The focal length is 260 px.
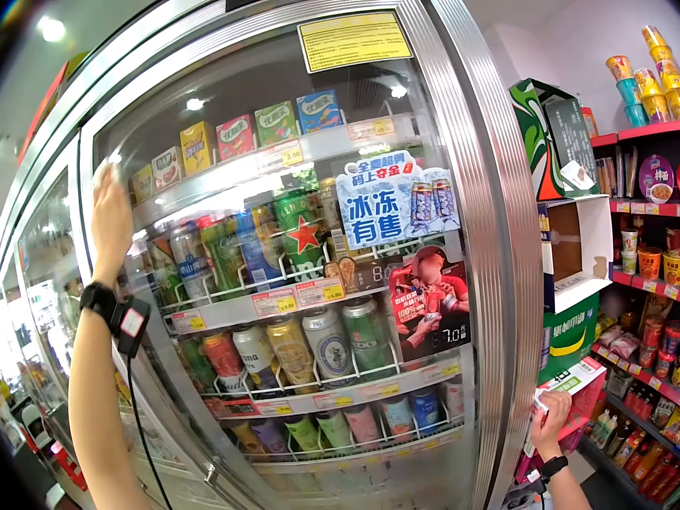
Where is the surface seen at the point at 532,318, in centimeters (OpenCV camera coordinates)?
(26.8, 8.9, 28.8)

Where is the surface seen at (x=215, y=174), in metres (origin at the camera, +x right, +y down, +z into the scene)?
(-0.202, -0.130, 0.375)

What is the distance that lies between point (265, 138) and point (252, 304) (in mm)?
264

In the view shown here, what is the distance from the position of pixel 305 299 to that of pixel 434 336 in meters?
0.19

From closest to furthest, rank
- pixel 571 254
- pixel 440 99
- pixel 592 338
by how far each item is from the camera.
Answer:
pixel 440 99
pixel 592 338
pixel 571 254

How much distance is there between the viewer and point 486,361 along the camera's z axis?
0.30 meters

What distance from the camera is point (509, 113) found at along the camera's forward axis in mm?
243

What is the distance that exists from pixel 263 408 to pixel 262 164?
0.43 meters

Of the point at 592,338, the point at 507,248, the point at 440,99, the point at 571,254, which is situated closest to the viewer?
the point at 440,99

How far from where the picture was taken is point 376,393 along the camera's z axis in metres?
0.42

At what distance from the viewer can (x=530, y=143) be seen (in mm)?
313

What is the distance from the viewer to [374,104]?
1.95m

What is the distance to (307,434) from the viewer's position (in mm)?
481

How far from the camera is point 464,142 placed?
0.846 ft

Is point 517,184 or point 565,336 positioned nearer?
point 517,184

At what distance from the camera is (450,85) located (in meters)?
0.24

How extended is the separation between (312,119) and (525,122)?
0.35 m

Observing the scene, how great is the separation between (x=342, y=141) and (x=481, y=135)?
19.1 cm

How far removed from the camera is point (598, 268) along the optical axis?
33.0 cm

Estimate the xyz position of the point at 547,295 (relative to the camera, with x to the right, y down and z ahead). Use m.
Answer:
(0.317, 0.061, 0.306)

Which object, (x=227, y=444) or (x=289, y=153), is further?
(x=227, y=444)

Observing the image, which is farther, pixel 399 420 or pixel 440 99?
pixel 399 420

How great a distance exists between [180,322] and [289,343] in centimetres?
20.7
